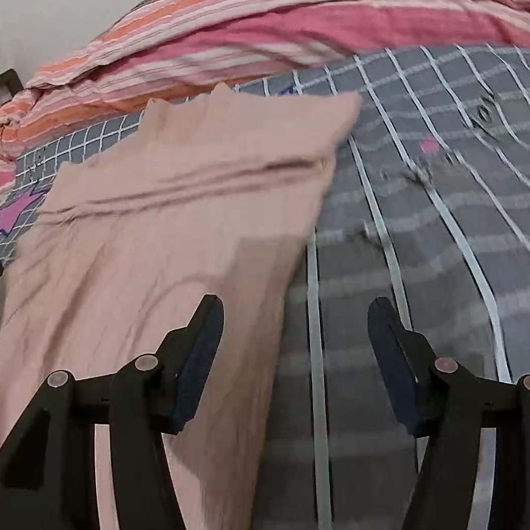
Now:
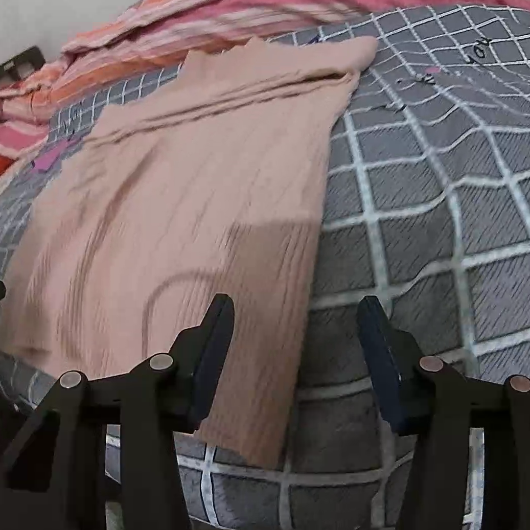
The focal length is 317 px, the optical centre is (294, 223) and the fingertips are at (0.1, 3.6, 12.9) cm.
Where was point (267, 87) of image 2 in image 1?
[222, 175]
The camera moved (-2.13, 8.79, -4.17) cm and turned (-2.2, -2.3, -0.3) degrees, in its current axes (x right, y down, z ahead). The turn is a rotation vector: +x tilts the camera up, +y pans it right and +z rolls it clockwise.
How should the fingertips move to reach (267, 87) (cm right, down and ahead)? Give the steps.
Match in image 1: (222, 175)
Lens distortion: too large to triangulate
Depth ≈ 30.5 cm
Right of the camera ≈ -2.8 cm
Down from the camera ≈ -14.1 cm
From the fingertips = (right, down, depth) - fingertips = (-2.8, -14.1, 30.5) - (0.1, 3.6, 12.9) = (-2.9, -17.7, 17.6) cm
Would closing now pinch that exact spot? no
